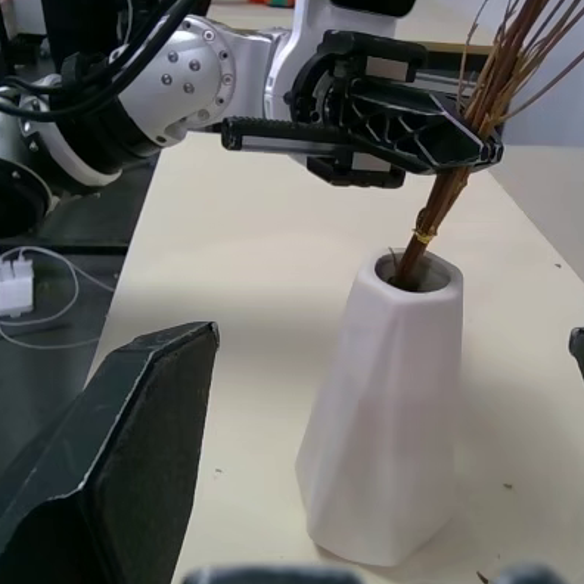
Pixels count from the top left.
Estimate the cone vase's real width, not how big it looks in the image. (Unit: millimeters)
approximately 65mm
